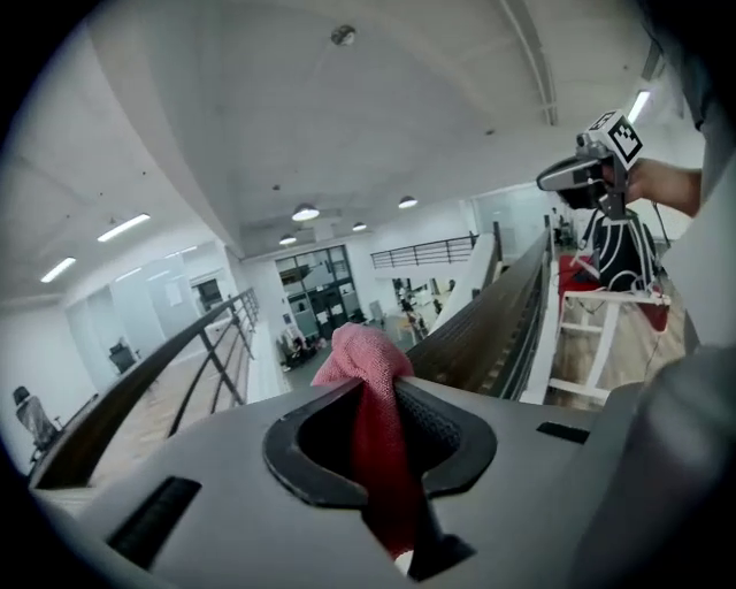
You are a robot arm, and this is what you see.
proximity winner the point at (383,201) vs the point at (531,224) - The point at (531,224).
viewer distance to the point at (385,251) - 8.05 metres.
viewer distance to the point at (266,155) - 2.54 metres.
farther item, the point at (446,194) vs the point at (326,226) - The point at (326,226).
